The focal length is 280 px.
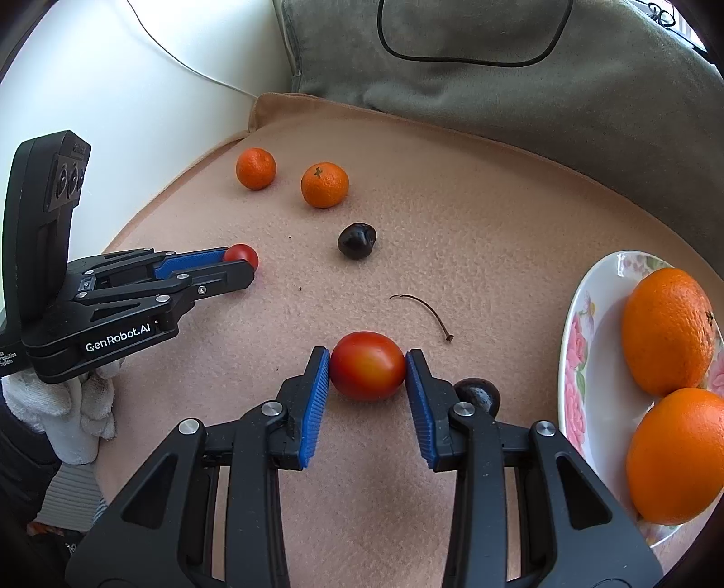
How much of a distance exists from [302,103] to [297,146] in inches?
3.31

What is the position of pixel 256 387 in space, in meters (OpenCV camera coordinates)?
(-0.058, 0.055, 0.135)

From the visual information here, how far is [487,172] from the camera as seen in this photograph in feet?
0.680

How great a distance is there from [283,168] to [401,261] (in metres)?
0.173

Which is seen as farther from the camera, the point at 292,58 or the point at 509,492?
the point at 292,58

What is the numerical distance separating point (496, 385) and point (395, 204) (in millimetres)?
142

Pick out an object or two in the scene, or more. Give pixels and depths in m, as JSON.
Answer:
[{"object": "loose cherry stem", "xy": [431, 308], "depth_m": 0.149}, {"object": "flowered white plate", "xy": [584, 362], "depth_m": 0.099}, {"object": "larger red-orange tomato", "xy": [367, 365], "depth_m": 0.110}]

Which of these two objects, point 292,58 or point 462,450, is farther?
point 292,58

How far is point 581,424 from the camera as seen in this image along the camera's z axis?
0.082 meters

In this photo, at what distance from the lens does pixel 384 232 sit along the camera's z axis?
18.8cm

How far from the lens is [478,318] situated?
0.142 m

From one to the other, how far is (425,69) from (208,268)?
25.4 centimetres

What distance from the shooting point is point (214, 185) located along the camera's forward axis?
0.872 feet

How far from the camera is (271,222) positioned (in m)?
0.212

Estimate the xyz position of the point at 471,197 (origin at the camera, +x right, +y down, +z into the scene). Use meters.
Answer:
(0.082, -0.067, 0.194)

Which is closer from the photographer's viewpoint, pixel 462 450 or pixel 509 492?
pixel 462 450

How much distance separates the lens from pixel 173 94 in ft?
0.707

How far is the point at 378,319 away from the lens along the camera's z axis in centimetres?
15.2
